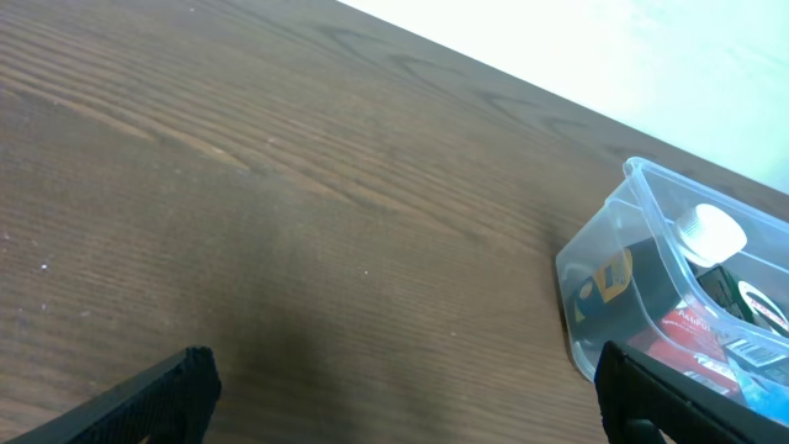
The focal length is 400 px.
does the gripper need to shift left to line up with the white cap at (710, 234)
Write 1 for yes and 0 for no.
0

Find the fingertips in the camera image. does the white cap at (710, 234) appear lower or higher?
higher

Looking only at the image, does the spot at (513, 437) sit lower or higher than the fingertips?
lower

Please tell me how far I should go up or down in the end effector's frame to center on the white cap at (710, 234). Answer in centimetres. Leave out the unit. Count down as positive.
2.6

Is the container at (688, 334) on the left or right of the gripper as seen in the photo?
right

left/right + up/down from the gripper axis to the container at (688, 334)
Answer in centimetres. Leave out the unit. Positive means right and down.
15.2, 7.1

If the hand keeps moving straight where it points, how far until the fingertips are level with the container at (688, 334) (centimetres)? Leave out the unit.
8.9

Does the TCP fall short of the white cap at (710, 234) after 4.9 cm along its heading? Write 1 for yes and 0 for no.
1

